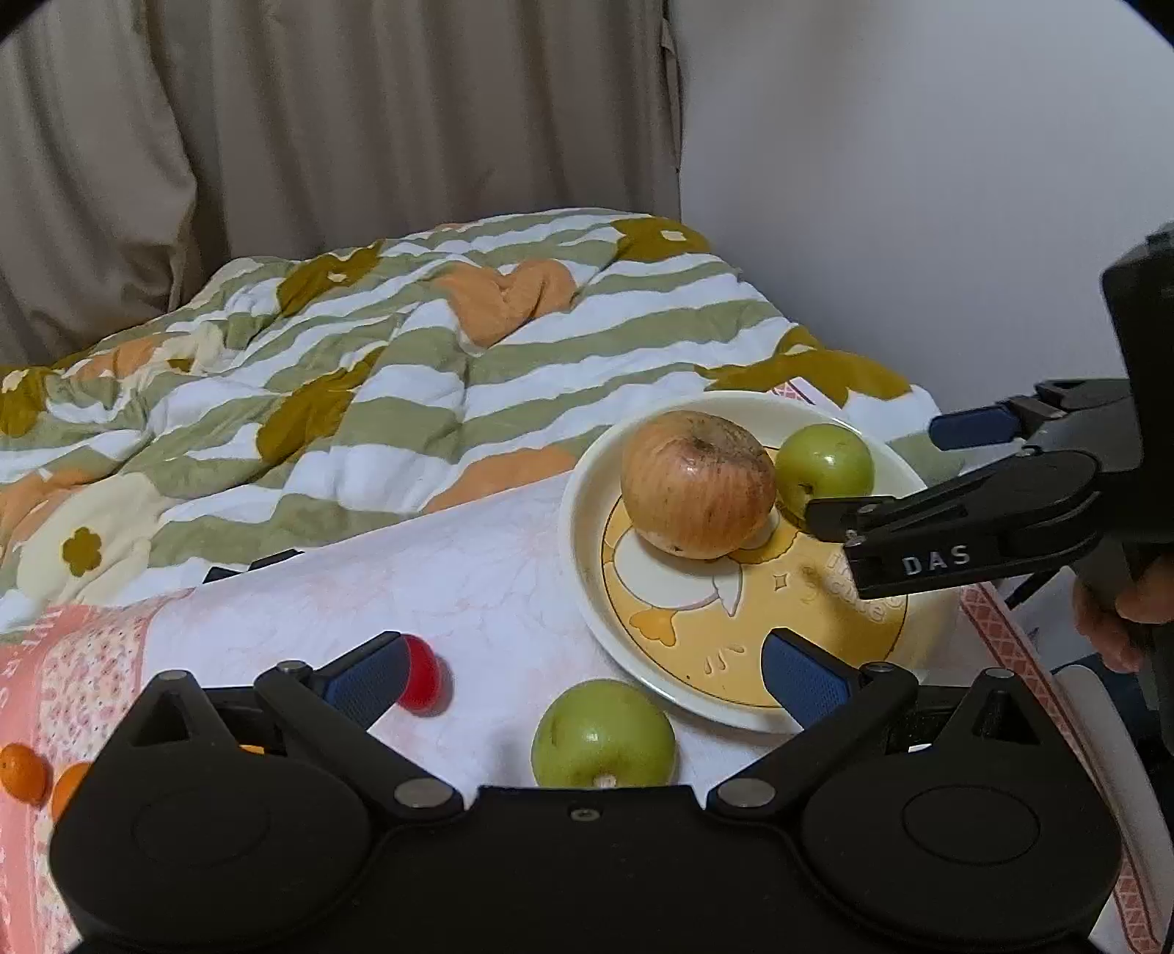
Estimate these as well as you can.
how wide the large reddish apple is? 0.071 m.
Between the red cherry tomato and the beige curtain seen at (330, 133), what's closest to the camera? The red cherry tomato.
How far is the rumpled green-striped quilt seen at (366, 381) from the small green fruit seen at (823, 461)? 0.571 m.
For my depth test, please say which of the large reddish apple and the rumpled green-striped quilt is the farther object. The rumpled green-striped quilt.
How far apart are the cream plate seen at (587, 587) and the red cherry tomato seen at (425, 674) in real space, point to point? 0.080 m.
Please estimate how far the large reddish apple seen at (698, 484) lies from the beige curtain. 1.248 m.
